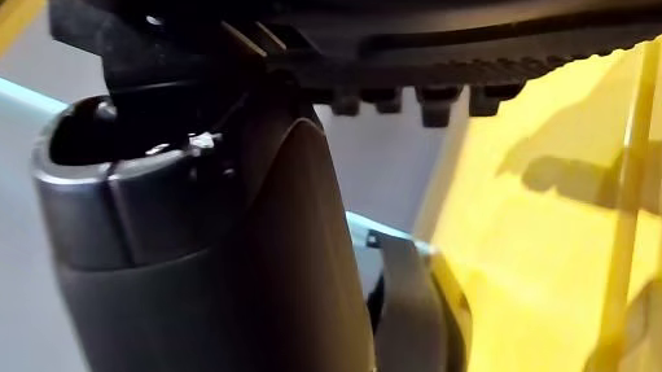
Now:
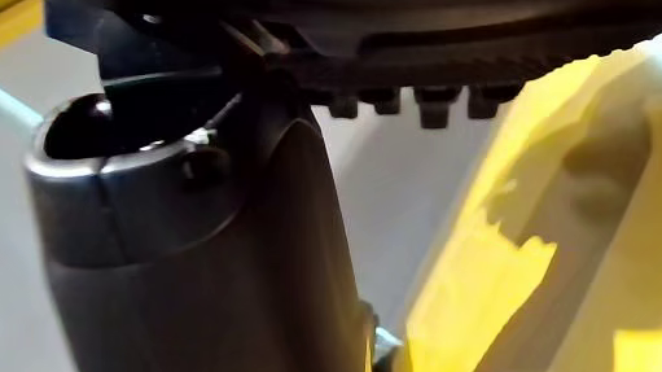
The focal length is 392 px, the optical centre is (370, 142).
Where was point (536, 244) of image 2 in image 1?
[505, 179]
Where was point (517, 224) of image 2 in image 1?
[493, 168]
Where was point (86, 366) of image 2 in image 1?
on the gripper
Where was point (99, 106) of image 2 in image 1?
on the gripper
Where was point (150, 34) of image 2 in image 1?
on the gripper
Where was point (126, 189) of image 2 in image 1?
on the gripper
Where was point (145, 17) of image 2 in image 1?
on the gripper
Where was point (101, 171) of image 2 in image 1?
on the gripper
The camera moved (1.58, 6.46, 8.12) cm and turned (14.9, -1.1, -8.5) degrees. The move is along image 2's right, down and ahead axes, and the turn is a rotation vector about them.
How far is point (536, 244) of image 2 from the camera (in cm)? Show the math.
Match in image 1: (505, 179)
Lens distortion: small
Without the rotation = (505, 179) rotated by (-14.9, 1.1, 8.5) degrees = (508, 310)
Parallax in y = 310 − 244 = 66 px
Pixels from centre = 310 − 142 = 168 px
Depth = (focal length × move down − pixels from centre × move ahead) / parallax = (392 × 6.46 − 168 × 8.12) / 66 = (2532.32 − 1364.16) / 66 = 1168.16 / 66 = 17.7 cm
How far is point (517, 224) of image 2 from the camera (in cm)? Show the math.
Match in image 1: (493, 168)
Lens distortion: small
Without the rotation = (493, 168) rotated by (-14.9, 1.1, 8.5) degrees = (496, 295)
Parallax in y = 295 − 224 = 71 px
Pixels from centre = 295 − 142 = 153 px
Depth = (focal length × move down − pixels from centre × move ahead) / parallax = (392 × 6.46 − 153 × 8.12) / 71 = (2532.32 − 1242.36) / 71 = 1289.96 / 71 = 18.2 cm
